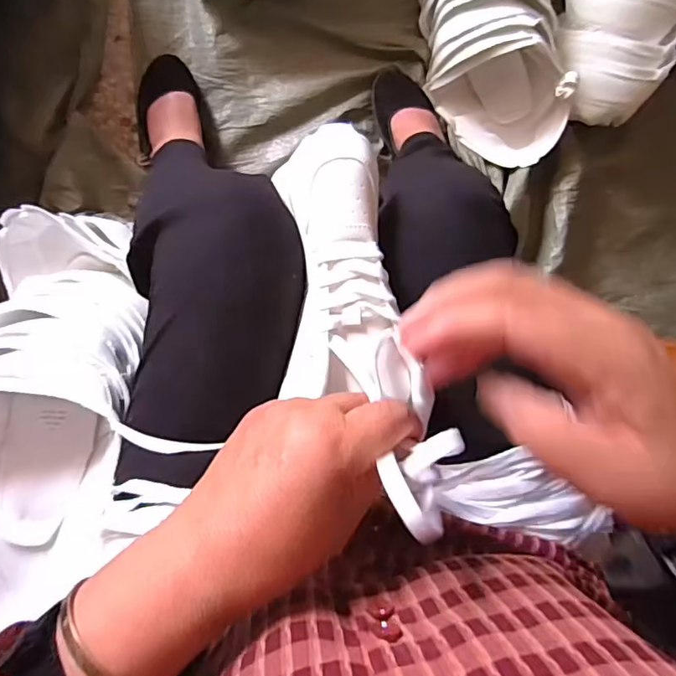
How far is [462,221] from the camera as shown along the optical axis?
37.7 cm

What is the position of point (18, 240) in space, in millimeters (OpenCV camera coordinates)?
(-359, -114, 581)

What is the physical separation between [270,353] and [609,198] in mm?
758

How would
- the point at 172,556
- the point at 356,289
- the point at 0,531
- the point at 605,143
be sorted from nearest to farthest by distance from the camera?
the point at 172,556
the point at 356,289
the point at 0,531
the point at 605,143

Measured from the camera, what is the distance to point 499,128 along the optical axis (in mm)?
837

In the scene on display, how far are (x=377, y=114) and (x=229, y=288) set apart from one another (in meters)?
0.585

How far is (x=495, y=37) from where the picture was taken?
719mm

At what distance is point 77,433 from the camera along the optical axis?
1.532ft

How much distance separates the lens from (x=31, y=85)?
28.41 inches

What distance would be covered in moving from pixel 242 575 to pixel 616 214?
2.856 feet

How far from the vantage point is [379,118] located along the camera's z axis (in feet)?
2.634

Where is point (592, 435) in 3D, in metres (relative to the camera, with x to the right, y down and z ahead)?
(0.096, 0.034, 0.213)

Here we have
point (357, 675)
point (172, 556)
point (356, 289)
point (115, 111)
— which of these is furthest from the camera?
point (115, 111)

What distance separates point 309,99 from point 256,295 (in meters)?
0.564

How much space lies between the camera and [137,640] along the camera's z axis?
0.791 ft

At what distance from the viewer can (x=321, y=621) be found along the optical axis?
0.260 m

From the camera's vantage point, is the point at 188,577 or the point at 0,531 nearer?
the point at 188,577

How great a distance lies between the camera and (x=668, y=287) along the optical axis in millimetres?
940

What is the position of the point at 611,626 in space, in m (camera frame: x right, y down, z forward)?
(0.117, 0.120, 0.253)

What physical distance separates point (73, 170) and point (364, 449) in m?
0.684

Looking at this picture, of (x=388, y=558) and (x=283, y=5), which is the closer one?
(x=388, y=558)

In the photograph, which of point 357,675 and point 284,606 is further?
point 284,606

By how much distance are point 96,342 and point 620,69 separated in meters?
0.776
